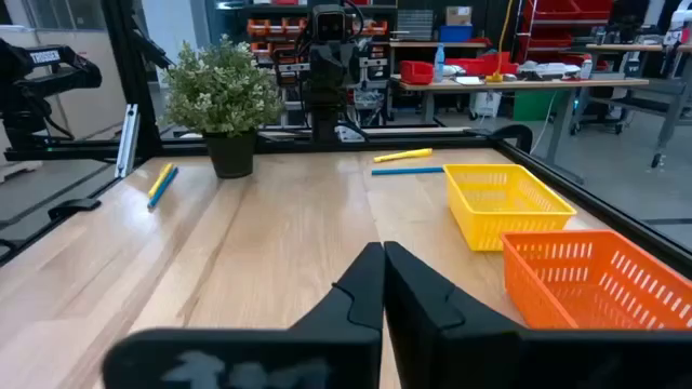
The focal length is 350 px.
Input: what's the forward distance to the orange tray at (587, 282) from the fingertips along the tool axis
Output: 189 millimeters
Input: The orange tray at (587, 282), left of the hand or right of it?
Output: Right
